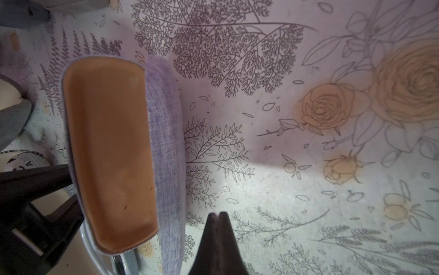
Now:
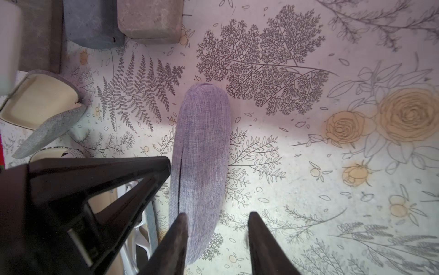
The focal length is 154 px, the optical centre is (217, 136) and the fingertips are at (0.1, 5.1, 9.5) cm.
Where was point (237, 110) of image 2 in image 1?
[190, 93]
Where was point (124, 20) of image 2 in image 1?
out of view
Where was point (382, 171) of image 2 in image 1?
[376, 164]
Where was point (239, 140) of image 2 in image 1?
[197, 131]
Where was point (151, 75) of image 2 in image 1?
[88, 57]
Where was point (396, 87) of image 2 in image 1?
[404, 40]
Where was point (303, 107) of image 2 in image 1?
[271, 82]
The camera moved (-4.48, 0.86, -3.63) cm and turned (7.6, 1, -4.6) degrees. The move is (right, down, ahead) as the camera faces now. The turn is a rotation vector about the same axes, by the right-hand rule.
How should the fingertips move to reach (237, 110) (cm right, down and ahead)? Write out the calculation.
In image 1: (190, 93)
Lens distortion: small
With the camera's turn undone = (190, 93) rotated by (-7.6, -1, 4.6) degrees = (191, 112)
Disparity in x = 191 - 237 = -46 px
Pixels from centre = 191 - 217 = -26 px
Depth = (focal length · move right - pixels from centre · move ahead) / disparity = (154 · (-4.48) - (-26) · (-3.63)) / (-46) = (-689.92 - 94.38) / (-46) = -784.3 / (-46) = 17.1 cm
Right of the camera ≈ 2.2 cm
Down from the camera ≈ -2.7 cm
From the fingertips = (right, down, depth) - fingertips = (2.2, -2.7, 17.1) - (0.1, 5.1, 9.5) = (2.1, -7.8, 7.6) cm
Is that point where the fingertips would close? no
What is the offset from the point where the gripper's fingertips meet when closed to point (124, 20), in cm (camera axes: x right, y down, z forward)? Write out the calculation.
In image 1: out of view, so can't triangulate
Estimated depth ≈ 16.9 cm
Right of the camera ≈ -10.2 cm
Down from the camera ≈ -11.9 cm
From the fingertips = (right, down, depth) - fingertips = (-10.2, -11.9, 16.9) - (0.1, 5.1, 9.5) = (-10.3, -17.0, 7.4) cm
Is that point where the fingertips would close? no
